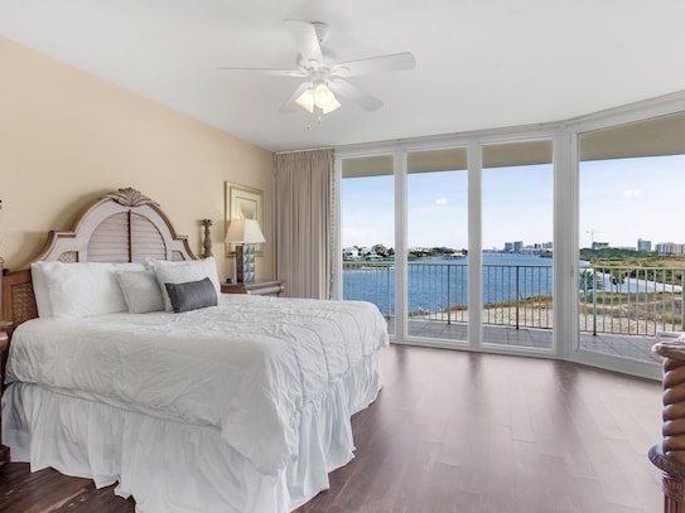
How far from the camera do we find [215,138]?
422 cm

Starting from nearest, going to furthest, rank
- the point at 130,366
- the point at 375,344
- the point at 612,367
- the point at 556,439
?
the point at 130,366 → the point at 556,439 → the point at 375,344 → the point at 612,367

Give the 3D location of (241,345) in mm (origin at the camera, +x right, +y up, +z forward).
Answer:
(-455, -407, 1696)

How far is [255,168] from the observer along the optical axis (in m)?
4.91

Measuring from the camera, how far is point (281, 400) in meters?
1.61

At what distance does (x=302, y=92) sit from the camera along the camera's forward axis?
2544 millimetres

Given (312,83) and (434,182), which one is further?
(434,182)

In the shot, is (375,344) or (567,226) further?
(567,226)

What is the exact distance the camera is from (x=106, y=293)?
2.66 metres

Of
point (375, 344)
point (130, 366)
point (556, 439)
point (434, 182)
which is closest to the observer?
point (130, 366)

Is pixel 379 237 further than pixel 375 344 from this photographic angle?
Yes

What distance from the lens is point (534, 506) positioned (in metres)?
1.69

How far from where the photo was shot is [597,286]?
13.5ft

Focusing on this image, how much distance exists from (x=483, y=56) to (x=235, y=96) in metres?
2.08

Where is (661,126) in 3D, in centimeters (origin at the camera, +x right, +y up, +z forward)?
(303, 123, 345)

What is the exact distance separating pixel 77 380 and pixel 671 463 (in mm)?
2465

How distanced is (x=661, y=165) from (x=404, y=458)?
3.58 m

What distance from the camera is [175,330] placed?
2013 mm

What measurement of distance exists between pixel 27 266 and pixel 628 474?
12.5ft

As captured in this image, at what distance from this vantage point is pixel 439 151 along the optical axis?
4681 mm

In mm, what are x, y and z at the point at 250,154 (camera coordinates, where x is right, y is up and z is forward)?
(-1173, 1308, 4808)

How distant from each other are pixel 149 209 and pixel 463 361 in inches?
137

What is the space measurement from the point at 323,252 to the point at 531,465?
3420mm
